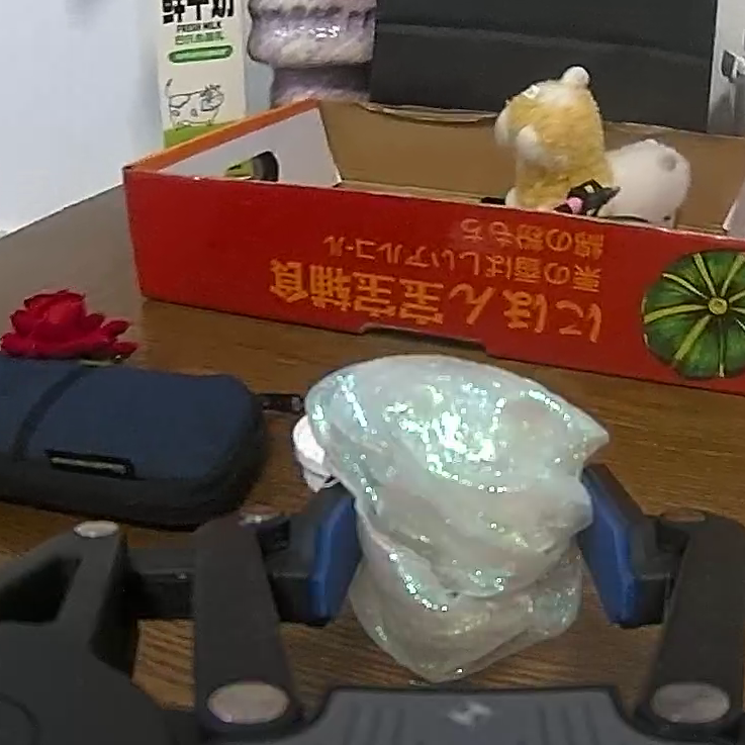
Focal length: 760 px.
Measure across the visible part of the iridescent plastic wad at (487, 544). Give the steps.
True span ≈ 5.6 cm
Opposite edges: (420, 355), (524, 648)
Span in the image = √((524 − 420)² + (648 − 355)²) = 311 px
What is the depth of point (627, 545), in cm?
10.3
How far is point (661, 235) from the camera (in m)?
0.29
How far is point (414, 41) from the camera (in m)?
0.54
